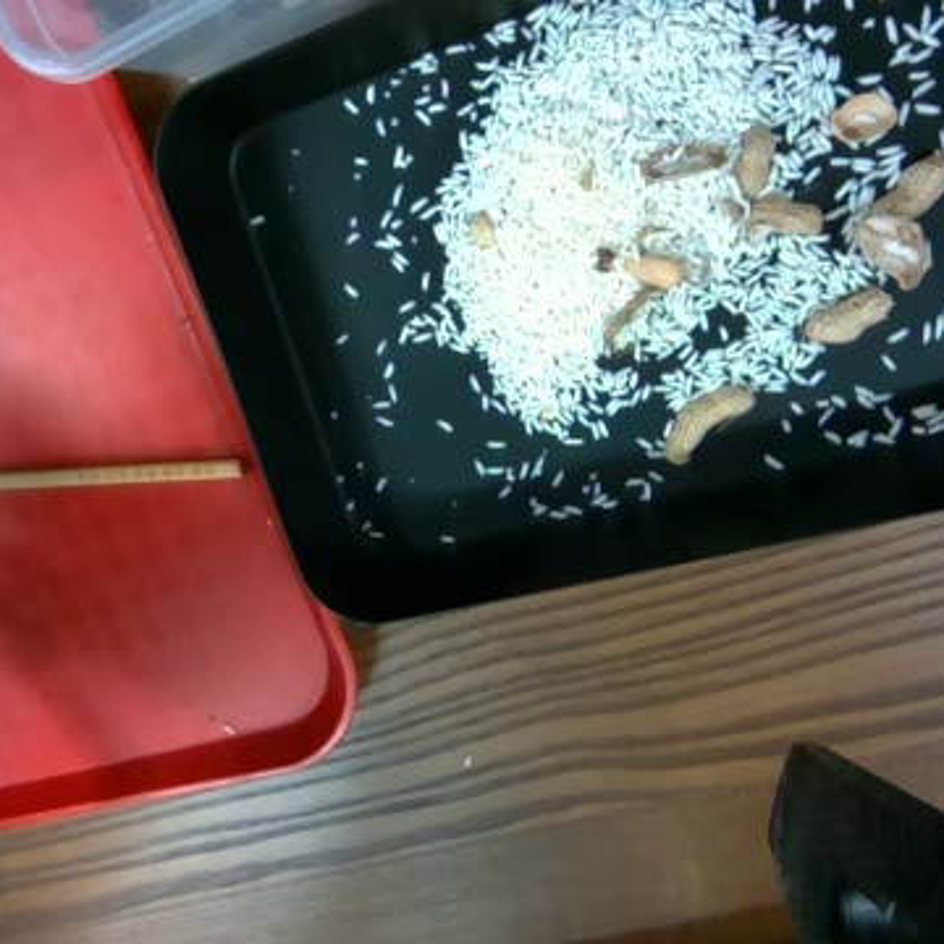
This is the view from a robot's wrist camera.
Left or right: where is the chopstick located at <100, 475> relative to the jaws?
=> left
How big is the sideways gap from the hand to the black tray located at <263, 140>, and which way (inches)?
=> 1.4 in to the left
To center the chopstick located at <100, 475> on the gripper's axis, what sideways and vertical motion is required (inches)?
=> 4.3 in to the left / 3.0 in down
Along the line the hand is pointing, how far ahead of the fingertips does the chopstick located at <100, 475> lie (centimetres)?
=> 24.4 cm
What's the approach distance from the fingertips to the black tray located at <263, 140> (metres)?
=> 0.244 m
